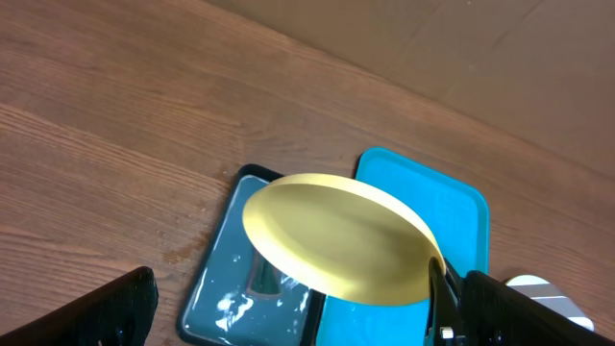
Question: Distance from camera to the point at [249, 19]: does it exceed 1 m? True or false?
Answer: false

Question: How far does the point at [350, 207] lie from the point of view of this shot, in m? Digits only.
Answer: 0.261

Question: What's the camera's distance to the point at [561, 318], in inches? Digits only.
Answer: 2.5

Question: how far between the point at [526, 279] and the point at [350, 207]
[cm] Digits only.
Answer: 55.1

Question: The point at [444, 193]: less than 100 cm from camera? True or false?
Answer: true

